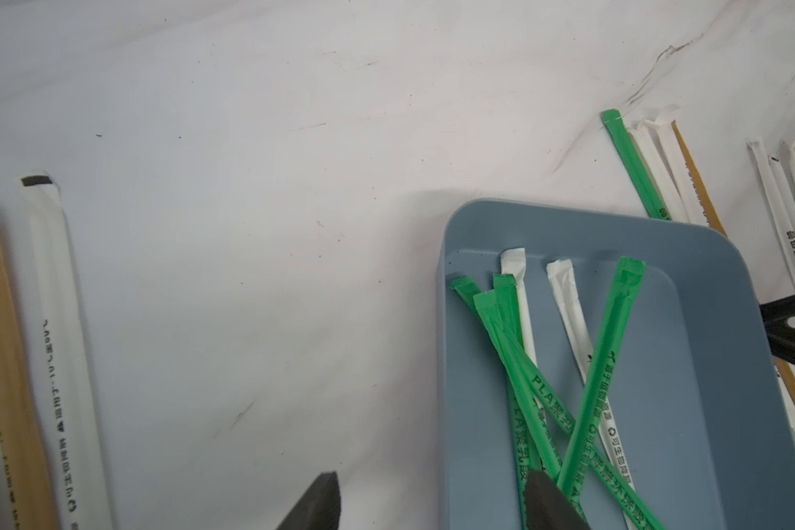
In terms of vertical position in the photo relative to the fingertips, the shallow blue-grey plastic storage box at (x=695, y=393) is further up.
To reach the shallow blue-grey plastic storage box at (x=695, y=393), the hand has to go right.
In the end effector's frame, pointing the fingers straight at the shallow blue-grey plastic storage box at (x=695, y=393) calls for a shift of 0.162 m right and 0.061 m down.
